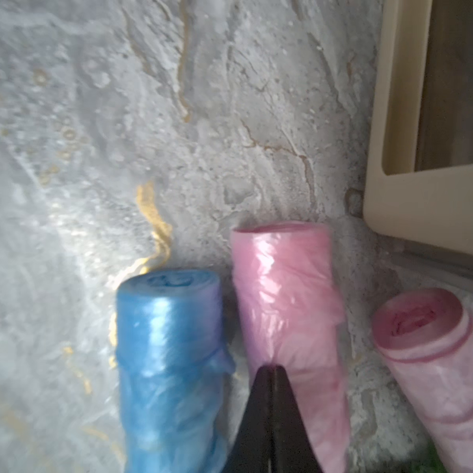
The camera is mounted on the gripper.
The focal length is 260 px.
[request] In the direction the gripper is pointing, how far off is the pink roll at (291, 312)?
[reply] 1.0 cm.
[request] Need to align with the pink roll at (291, 312): what's my horizontal and vertical correction?
1. 0.6 cm right / 2.2 cm down 2. 0.6 cm right / 2.2 cm up
[reply] 2
